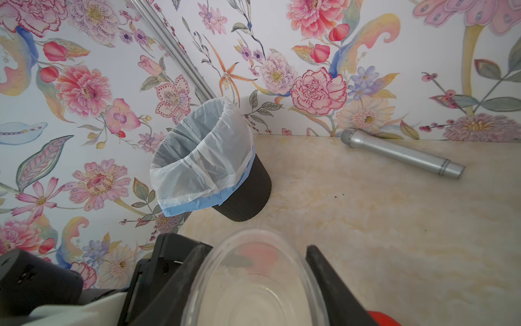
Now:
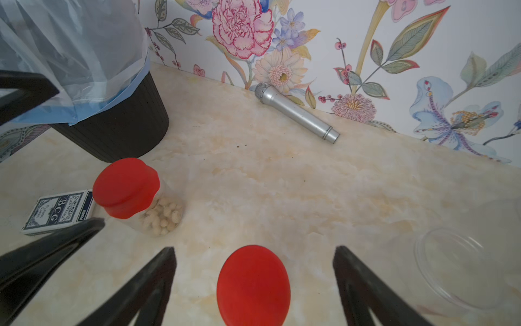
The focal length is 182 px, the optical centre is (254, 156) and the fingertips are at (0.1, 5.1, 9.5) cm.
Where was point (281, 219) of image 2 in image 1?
[404, 279]
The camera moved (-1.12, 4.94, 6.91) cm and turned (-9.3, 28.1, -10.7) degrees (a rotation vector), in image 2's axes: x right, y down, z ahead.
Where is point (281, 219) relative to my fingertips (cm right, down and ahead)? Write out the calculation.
Match in image 1: (404, 279)
Lens distortion: small, but non-square pixels can throw off triangulation
Depth ≈ 32.1 cm
Right of the camera ≈ 4.8 cm
Down from the camera ≈ 10.4 cm
Offset = (right, down, depth) - fingertips = (4.8, 10.4, 32.1) - (0.1, 5.1, 9.5) = (4.7, 5.3, 22.6) cm
Between the fingers? no
